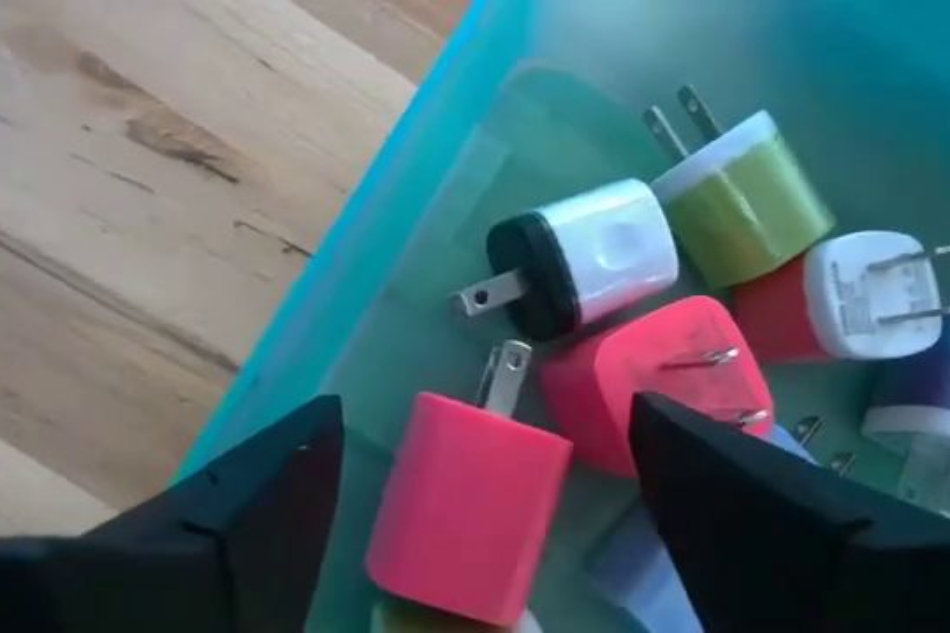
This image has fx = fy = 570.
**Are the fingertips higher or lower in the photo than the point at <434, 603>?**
higher

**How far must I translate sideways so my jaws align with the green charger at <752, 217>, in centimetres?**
6.6 centimetres to the right

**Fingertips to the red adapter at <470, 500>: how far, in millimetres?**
~18 millimetres

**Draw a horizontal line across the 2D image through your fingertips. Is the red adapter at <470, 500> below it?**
yes

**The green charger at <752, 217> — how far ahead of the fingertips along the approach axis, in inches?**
~1.8 inches

